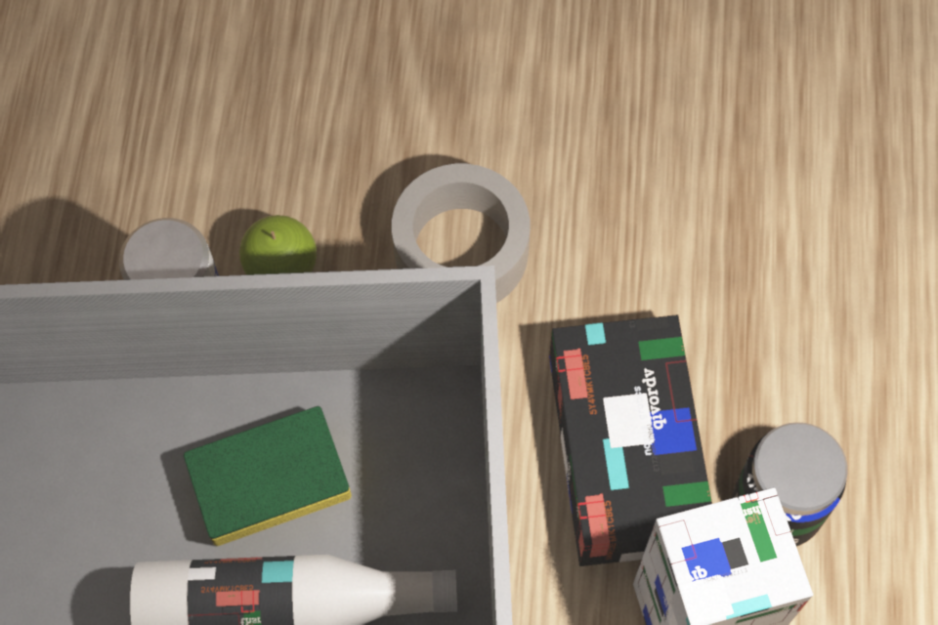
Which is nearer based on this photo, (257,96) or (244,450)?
(244,450)

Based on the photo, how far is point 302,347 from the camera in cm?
124.5

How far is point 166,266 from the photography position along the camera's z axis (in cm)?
119.9

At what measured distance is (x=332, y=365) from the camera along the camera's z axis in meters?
1.284

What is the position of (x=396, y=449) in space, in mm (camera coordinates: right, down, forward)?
(-56, 106, 1268)

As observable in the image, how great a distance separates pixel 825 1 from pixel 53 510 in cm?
77.4

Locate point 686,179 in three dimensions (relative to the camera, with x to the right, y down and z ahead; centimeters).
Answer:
(18.0, -11.0, 136.0)

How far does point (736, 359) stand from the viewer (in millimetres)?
1298

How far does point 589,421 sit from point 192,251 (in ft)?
1.040

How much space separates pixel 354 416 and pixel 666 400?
0.244 meters

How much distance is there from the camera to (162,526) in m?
1.246

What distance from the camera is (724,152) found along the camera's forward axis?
1.369 meters

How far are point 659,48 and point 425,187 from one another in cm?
25.6

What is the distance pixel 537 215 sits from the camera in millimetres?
1348

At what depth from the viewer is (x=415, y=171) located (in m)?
1.365

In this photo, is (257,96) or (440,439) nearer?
(440,439)

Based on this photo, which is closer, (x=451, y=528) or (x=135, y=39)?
(x=451, y=528)

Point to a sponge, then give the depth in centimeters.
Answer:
(267, 476), 123.2 centimeters
